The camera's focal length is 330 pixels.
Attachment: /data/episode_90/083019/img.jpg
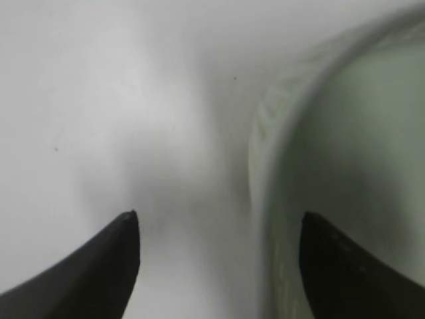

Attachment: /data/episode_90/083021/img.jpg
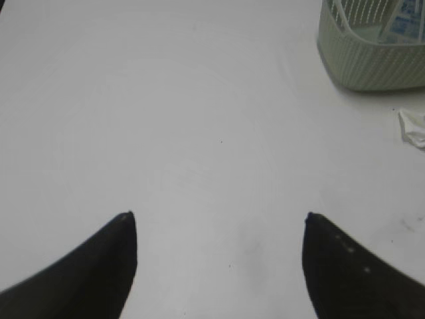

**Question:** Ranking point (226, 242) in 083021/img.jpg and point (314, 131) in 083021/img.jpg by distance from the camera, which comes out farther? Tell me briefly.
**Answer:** That would be point (314, 131) in 083021/img.jpg.

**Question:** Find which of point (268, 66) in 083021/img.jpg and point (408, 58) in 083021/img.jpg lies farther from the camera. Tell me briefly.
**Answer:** Looks like point (268, 66) in 083021/img.jpg.

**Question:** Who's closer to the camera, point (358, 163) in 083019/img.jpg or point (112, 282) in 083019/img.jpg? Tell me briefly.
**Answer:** Point (112, 282) in 083019/img.jpg is nearer the lens.

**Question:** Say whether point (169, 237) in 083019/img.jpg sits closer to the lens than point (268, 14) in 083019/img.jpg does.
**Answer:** no

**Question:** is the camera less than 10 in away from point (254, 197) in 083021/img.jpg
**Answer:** no

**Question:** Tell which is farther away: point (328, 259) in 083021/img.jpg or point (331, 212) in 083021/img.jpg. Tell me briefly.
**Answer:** Farther: point (331, 212) in 083021/img.jpg

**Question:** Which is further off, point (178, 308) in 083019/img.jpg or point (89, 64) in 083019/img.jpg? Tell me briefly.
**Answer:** Point (178, 308) in 083019/img.jpg is deeper.

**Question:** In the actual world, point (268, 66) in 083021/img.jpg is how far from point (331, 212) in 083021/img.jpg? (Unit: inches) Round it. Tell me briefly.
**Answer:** I get 9 in.

